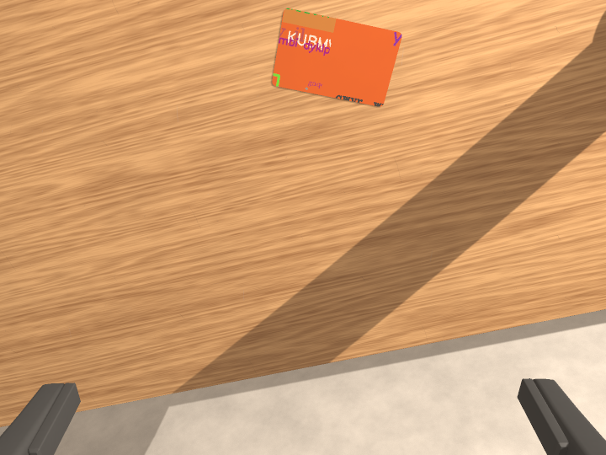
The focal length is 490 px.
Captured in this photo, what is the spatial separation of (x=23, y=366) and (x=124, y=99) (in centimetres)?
30.0

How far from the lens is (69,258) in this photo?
431 millimetres

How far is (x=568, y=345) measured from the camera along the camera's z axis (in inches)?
28.59

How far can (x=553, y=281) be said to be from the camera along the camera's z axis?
17.66 inches

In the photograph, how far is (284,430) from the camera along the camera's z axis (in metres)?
0.717

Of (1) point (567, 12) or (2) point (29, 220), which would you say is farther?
(2) point (29, 220)

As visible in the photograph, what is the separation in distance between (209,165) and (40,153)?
132 mm

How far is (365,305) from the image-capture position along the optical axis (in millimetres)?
458

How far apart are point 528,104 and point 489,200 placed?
0.082m

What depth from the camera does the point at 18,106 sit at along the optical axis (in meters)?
0.370

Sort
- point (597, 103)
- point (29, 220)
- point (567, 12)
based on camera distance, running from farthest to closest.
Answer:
point (29, 220) > point (597, 103) > point (567, 12)

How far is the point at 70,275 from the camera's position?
44.0 cm

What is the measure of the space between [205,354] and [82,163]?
214mm

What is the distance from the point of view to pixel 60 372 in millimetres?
491

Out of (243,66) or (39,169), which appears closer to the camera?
(243,66)

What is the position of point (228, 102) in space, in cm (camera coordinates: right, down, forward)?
(-5.6, -9.5, 37.0)

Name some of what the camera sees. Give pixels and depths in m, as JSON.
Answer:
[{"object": "card", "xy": [335, 57], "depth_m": 0.356}]

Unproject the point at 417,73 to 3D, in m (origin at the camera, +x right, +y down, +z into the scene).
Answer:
(0.084, -0.114, 0.362)
